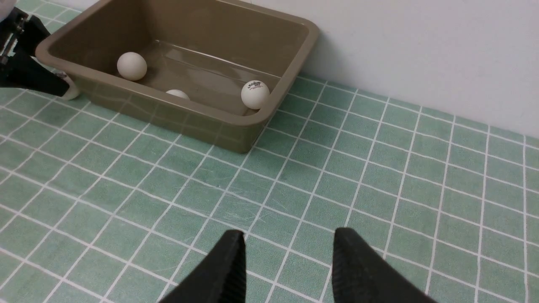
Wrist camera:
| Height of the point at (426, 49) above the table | 8.9 centimeters |
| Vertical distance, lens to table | 37.3 centimeters |
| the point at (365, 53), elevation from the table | 6.0 centimeters |
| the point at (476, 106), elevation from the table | 2.4 centimeters |
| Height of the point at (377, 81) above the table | 2.2 centimeters |
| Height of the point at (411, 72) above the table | 4.9 centimeters |
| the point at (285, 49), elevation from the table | 4.5 centimeters |
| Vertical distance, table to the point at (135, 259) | 0.0 centimeters |
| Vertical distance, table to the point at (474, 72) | 7.4 centimeters |
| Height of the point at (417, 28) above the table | 11.5 centimeters |
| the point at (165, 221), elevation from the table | 0.0 centimeters |
